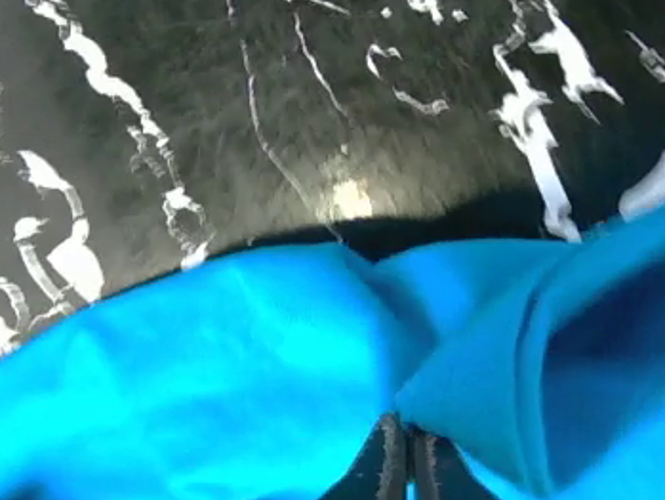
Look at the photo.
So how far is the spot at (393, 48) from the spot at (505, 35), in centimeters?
About 2.7 centimeters.

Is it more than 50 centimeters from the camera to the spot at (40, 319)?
Nope

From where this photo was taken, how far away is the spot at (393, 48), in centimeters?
Depth: 18.6 centimeters.

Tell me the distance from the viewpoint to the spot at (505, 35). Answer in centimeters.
Roughly 17.6 centimeters.

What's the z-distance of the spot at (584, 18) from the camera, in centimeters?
Estimated at 16.8 centimeters.

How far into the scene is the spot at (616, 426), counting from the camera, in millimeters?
Around 187 millimeters.

